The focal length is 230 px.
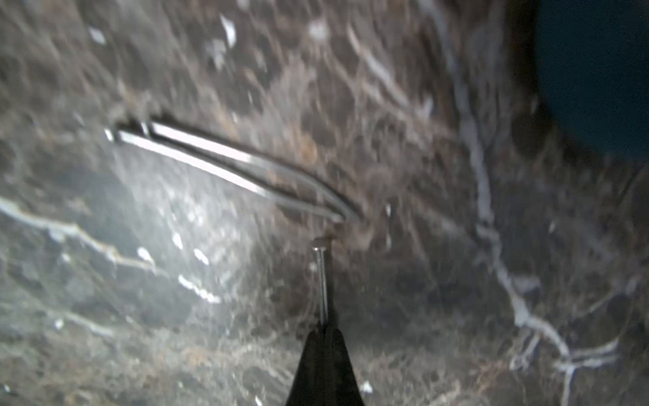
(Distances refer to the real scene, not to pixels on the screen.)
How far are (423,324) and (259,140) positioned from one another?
0.097m

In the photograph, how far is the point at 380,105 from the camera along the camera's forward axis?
0.238ft

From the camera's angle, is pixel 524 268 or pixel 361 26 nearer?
pixel 361 26

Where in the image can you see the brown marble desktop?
(141, 246)

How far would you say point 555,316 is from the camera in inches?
4.09

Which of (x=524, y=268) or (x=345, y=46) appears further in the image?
(x=524, y=268)

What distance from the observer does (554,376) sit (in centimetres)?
11.5

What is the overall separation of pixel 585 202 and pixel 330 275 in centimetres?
10.2

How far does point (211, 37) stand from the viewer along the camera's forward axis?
2.52 inches

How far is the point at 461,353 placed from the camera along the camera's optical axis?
106mm

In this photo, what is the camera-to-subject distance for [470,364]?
109mm

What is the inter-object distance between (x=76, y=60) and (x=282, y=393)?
5.34 inches

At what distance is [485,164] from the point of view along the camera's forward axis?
0.264 feet

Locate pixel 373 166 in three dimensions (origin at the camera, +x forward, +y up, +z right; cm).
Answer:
(7.8, 1.3, 1.8)

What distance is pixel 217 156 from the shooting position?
73 mm

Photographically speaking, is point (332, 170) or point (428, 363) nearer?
point (332, 170)

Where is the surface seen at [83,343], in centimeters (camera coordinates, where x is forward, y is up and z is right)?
(9.0, -5.0, -9.5)

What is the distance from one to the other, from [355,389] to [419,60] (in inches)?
3.63
